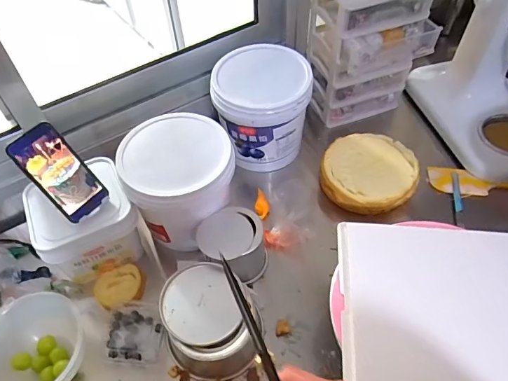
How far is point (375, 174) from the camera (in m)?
0.78
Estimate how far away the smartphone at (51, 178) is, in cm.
63.0
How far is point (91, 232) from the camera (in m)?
0.66
